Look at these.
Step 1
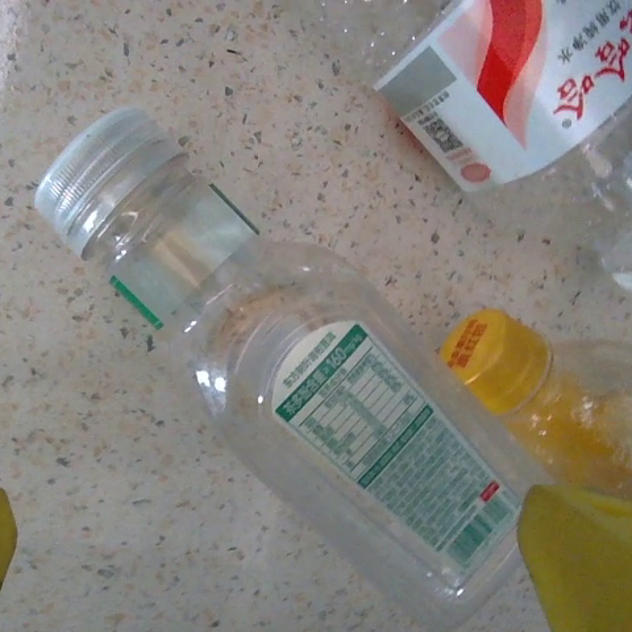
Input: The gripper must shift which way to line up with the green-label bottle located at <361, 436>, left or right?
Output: right
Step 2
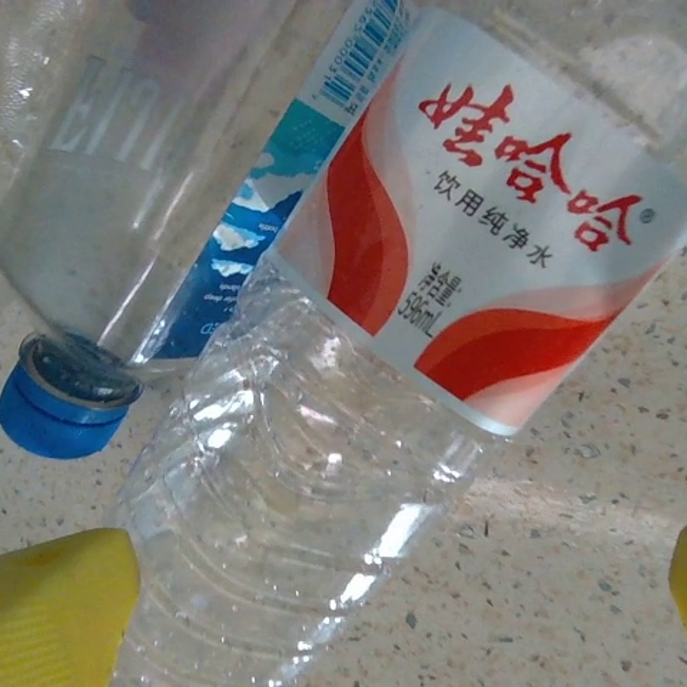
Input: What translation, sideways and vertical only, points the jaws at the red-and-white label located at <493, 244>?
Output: 1.3cm right and 4.9cm up
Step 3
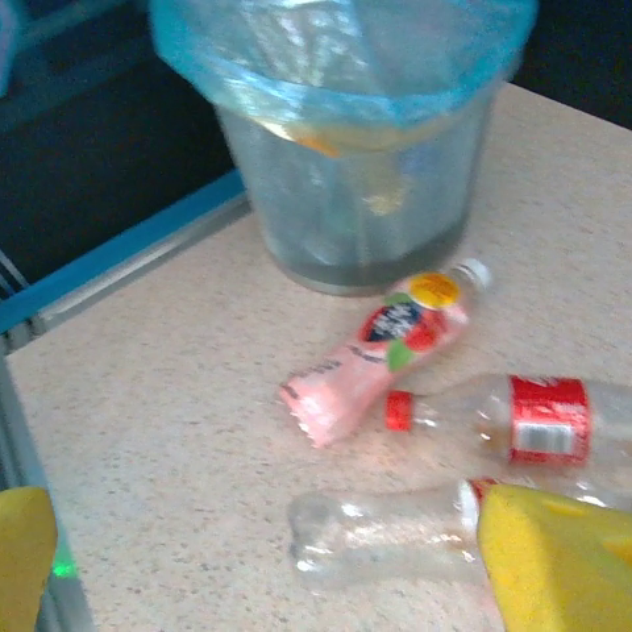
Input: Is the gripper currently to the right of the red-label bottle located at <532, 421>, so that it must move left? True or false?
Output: false
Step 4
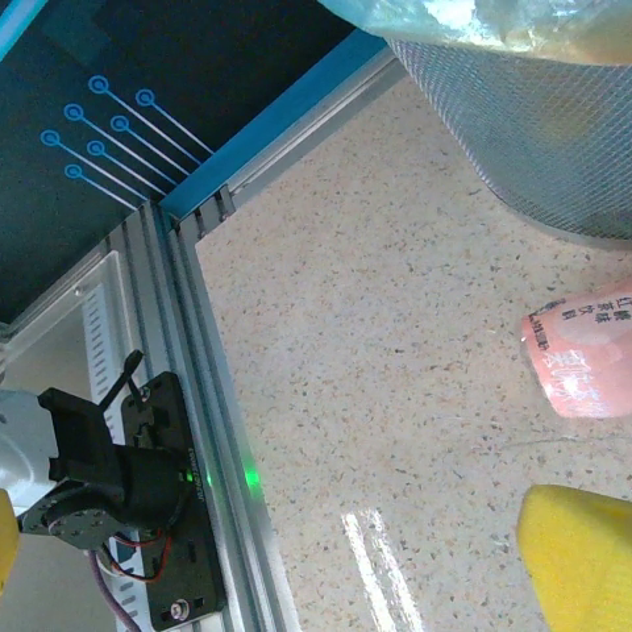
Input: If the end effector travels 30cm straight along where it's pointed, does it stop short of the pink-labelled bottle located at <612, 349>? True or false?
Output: false
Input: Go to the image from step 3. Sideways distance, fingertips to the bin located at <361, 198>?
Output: 7.7cm right
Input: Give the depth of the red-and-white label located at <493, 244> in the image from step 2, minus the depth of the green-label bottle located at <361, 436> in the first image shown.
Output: -4.3cm
